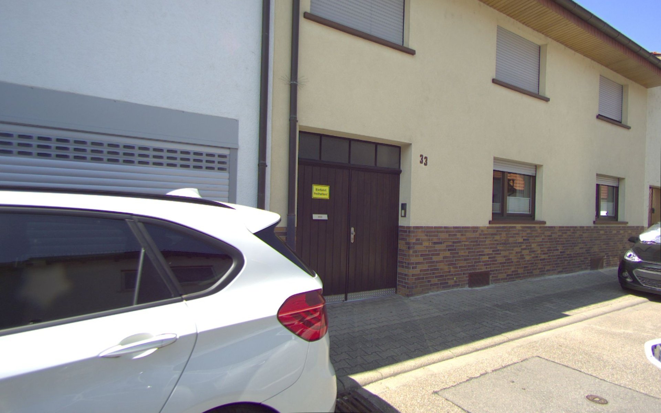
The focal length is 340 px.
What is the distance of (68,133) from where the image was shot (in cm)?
341

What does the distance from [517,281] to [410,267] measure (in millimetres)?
2974

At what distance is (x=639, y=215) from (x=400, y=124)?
10532 millimetres

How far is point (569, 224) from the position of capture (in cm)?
868

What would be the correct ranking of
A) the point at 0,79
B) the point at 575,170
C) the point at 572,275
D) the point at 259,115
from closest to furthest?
1. the point at 0,79
2. the point at 259,115
3. the point at 572,275
4. the point at 575,170

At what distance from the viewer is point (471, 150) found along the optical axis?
263 inches

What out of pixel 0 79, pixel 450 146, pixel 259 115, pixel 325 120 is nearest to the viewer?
pixel 0 79

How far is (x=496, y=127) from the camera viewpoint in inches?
279

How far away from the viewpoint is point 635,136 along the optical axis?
10800mm

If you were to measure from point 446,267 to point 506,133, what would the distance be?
10.5 feet

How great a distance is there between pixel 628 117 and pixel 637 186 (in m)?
2.17

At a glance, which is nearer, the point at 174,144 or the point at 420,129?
the point at 174,144

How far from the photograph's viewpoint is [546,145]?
8111 millimetres

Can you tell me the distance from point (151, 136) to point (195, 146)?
1.50 feet

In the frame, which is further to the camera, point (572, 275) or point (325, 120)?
point (572, 275)

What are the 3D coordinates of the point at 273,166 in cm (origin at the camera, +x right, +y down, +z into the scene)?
(-81, -56, 459)

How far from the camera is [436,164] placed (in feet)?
20.3

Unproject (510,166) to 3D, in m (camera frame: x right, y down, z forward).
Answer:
(3.98, -0.92, 7.62)

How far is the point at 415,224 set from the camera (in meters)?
5.96

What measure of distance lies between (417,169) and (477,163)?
164cm

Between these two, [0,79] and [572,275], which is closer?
[0,79]

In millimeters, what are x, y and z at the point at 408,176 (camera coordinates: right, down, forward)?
(1304, -539, 5855)

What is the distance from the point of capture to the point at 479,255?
6.89 m
